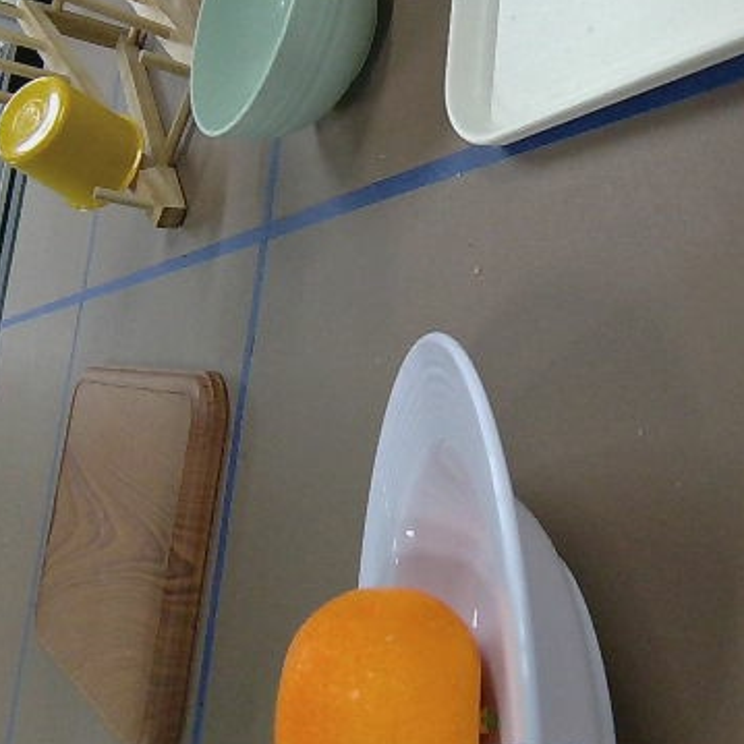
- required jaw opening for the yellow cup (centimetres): 6.5
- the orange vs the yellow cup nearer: orange
